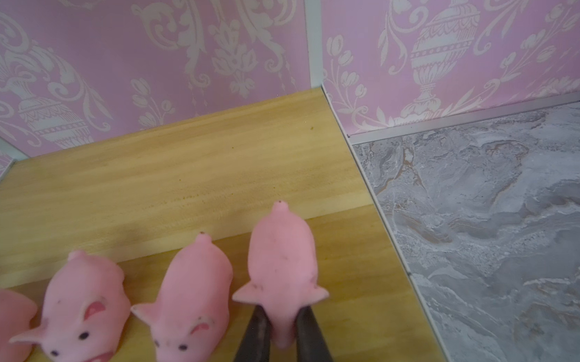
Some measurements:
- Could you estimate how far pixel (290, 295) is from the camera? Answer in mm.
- I'd estimate 82 mm.
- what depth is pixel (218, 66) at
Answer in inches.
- I'd say 11.8 in.
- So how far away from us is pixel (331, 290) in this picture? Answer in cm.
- 11.2 cm from the camera.
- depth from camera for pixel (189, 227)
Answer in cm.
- Estimated at 14.1 cm.
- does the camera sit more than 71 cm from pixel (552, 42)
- No.
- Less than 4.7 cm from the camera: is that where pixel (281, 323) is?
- No.
